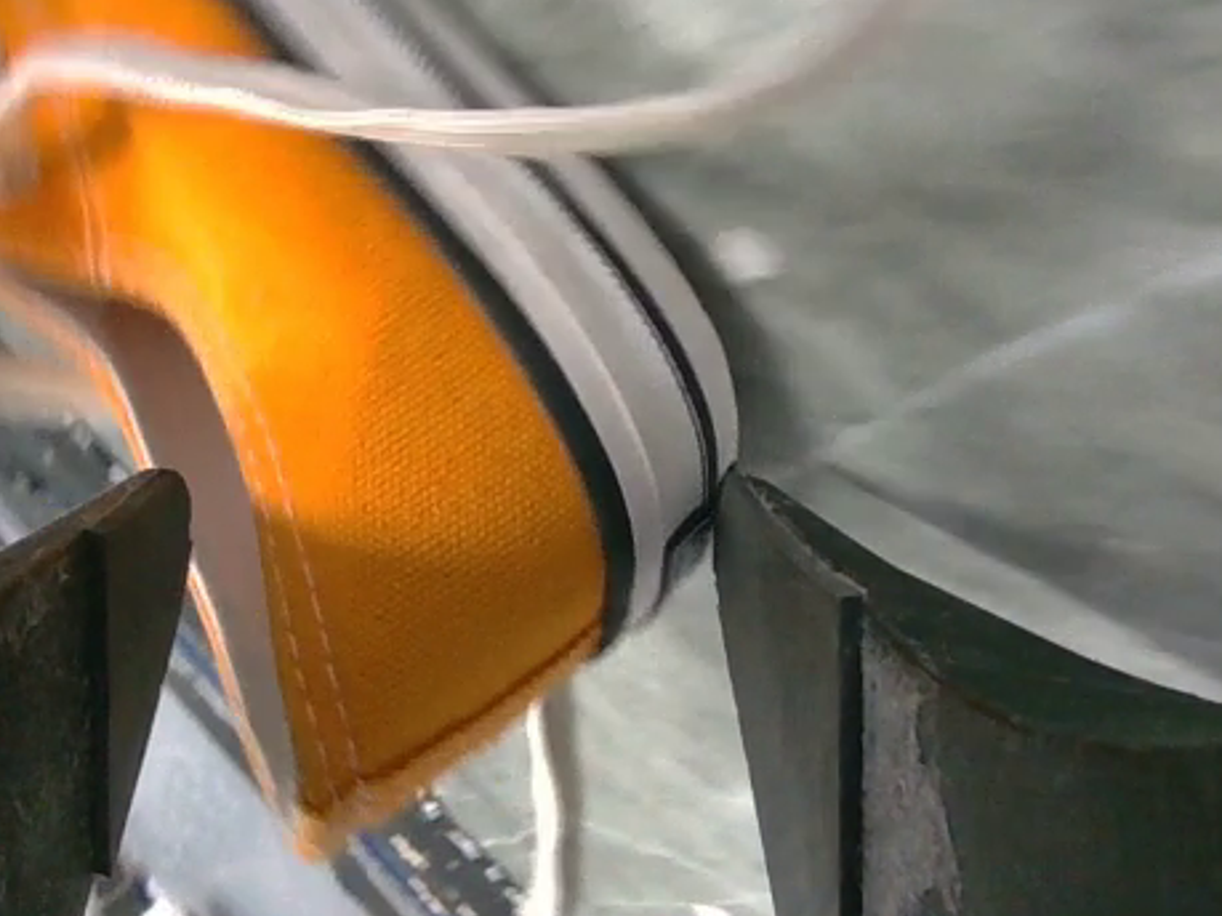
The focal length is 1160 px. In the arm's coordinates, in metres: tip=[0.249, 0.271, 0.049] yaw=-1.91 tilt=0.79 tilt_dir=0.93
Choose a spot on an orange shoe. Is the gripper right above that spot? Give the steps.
Orange shoe: at (384, 328)
Spot straight below the gripper: (450, 493)
Gap right in the picture ≈ -0.010 m
Gap up in the picture ≈ 0.022 m
Picture right, in the arm's axes = (cos(yaw), sin(yaw)) = (cos(-1.91), sin(-1.91)) = (-0.333, -0.943)
Picture up, in the arm's axes = (-sin(yaw), cos(yaw)) = (0.943, -0.333)
Move = gap right × picture right + gap up × picture up = -0.010 × (-0.333, -0.943) + 0.022 × (0.943, -0.333) = (0.024, 0.002) m
New position = tip + move = (0.249, 0.271) + (0.024, 0.002) = (0.273, 0.273) m
Length of the move = √(0.024² + 0.002²) = 0.024 m
Lined up (within 0.02 m)? 0.024 ≥ 0.02, so no
